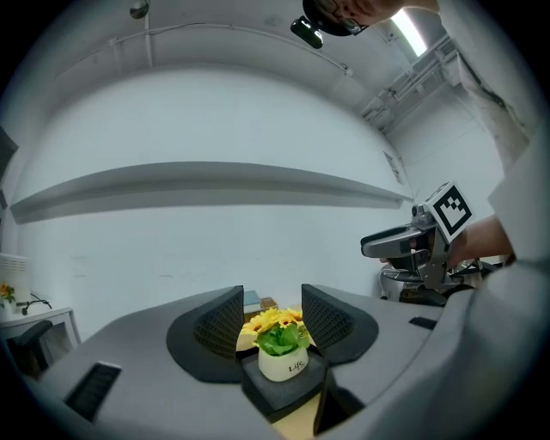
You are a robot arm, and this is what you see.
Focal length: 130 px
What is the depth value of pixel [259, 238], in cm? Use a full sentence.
The depth of pixel [259, 238] is 69.3 centimetres.
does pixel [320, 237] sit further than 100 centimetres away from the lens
nope
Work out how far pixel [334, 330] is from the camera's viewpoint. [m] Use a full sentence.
Relative to the camera, pixel [334, 330] sits at a depth of 0.071 metres.
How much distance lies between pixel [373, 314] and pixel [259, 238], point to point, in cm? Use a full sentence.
The real-world distance between pixel [373, 314] and pixel [259, 238] is approximately 65.6 centimetres.
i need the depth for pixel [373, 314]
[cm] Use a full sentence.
The distance from the camera to pixel [373, 314] is 5.4 centimetres.
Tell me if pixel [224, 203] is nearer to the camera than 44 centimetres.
nope
